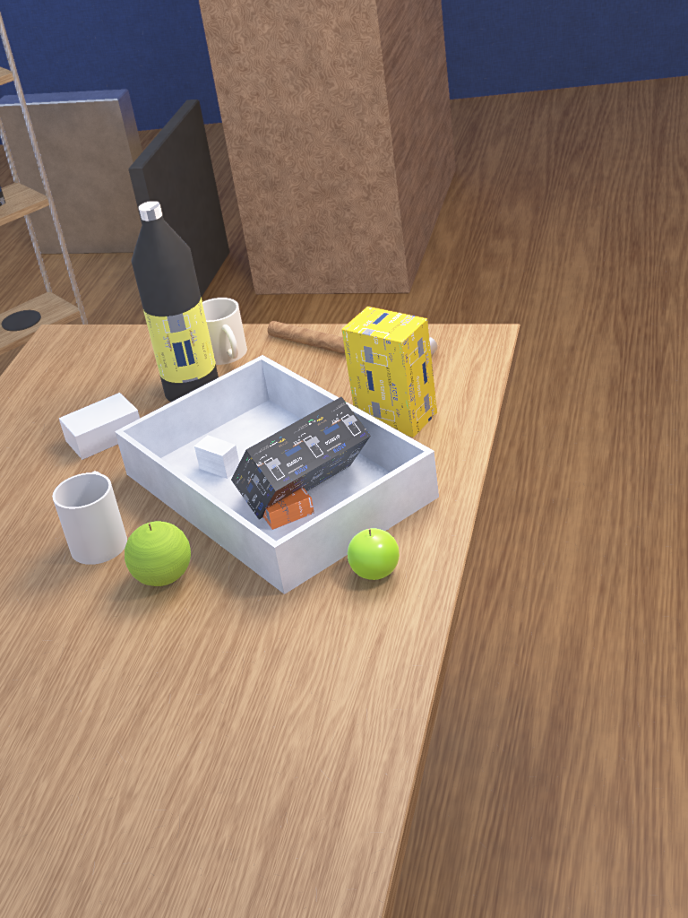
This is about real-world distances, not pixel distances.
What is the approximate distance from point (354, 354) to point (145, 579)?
44.3cm

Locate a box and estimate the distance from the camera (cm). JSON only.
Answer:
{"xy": [300, 455], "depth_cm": 166.7}

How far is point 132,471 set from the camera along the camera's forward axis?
5.997 feet

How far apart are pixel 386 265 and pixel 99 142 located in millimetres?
1043

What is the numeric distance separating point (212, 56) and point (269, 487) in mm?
2208

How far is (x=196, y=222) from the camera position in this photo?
3917 mm

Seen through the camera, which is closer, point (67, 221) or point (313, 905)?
point (313, 905)

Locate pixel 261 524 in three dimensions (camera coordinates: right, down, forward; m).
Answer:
(-0.110, 0.087, 1.709)

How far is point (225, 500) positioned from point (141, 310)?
2.30 meters

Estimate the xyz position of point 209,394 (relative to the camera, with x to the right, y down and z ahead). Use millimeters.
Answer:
(-197, -93, 1881)

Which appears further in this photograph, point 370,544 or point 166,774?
point 370,544

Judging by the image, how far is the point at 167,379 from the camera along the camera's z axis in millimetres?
1969

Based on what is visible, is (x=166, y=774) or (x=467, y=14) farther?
(x=467, y=14)

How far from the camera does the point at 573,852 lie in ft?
7.09

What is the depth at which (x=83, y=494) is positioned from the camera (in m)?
1.72

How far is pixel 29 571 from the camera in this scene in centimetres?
169.8

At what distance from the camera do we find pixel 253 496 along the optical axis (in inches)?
66.82

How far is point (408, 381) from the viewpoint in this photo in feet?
5.84
